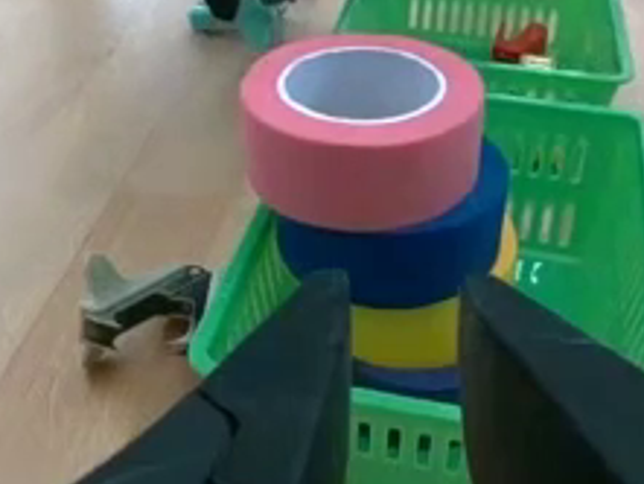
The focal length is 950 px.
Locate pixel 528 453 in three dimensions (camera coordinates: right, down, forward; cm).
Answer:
(1.8, 1.8, 8.3)

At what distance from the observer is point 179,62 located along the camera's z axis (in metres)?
0.46

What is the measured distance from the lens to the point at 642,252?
10.70 inches

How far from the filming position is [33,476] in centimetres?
26.0

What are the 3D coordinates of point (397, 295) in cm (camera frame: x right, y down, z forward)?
(1.8, 1.3, 23.4)

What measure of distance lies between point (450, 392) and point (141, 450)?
0.591ft

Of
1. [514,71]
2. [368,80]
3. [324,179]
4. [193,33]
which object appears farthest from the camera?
[193,33]

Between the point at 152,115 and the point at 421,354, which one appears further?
the point at 152,115

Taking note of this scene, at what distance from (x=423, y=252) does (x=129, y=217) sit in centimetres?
16.2

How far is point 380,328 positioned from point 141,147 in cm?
19.3

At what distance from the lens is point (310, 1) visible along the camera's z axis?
527 millimetres

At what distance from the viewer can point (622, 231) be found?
1.015 feet

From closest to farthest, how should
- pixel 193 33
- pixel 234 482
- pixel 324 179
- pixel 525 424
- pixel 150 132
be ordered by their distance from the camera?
pixel 234 482
pixel 525 424
pixel 324 179
pixel 150 132
pixel 193 33

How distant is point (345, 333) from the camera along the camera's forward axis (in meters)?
0.09

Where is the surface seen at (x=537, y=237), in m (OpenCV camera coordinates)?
(0.078, -0.002, 0.343)

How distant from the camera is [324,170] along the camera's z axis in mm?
215

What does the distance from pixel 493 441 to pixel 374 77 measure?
155 mm

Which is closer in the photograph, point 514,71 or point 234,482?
point 234,482

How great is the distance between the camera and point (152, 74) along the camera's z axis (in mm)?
450

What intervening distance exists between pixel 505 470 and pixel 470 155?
144 mm

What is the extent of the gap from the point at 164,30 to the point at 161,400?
0.857 feet

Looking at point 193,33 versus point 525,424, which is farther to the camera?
point 193,33

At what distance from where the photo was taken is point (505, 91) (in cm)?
34.2
